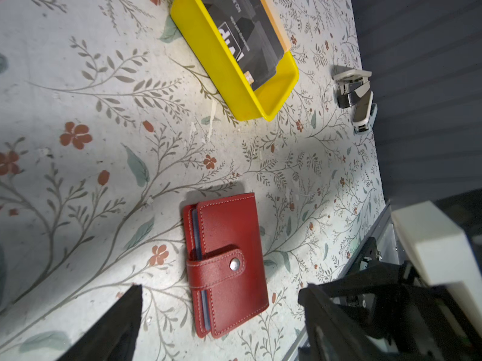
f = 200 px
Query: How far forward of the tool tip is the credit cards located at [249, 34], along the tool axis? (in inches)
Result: 5.9 in
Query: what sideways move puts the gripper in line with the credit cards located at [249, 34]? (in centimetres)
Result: Right by 2.5 cm
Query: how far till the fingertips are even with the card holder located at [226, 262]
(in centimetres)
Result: 5.7 cm
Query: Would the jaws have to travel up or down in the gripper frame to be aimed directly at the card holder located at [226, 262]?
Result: Down
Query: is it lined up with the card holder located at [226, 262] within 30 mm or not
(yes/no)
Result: No
